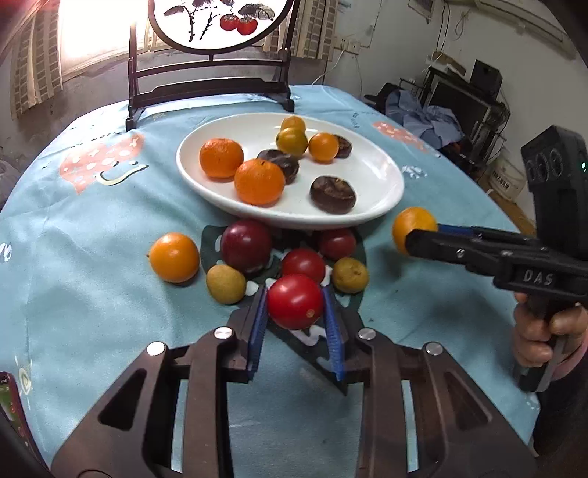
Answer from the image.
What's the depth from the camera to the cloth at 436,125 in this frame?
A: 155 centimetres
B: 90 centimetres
B
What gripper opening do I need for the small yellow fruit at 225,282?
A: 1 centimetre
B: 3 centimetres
B
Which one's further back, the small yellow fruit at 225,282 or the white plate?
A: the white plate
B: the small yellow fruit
A
